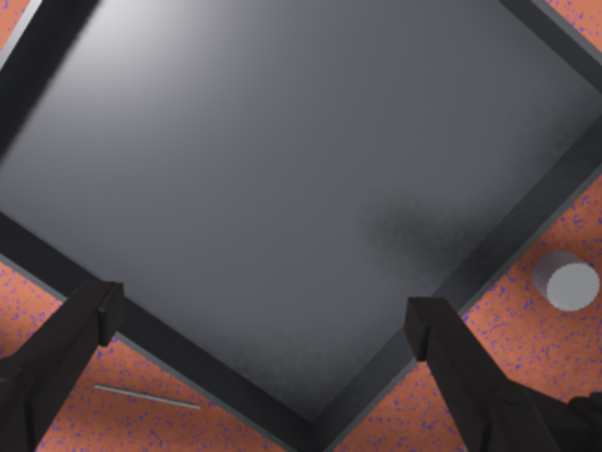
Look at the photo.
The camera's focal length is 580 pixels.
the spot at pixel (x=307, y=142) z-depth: 0.35 m.
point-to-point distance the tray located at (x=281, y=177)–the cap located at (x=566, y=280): 0.19 m.
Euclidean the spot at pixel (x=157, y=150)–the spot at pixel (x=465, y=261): 0.21 m.
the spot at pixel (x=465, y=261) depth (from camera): 0.38 m.
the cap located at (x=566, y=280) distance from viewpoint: 0.36 m.
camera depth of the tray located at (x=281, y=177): 0.36 m.
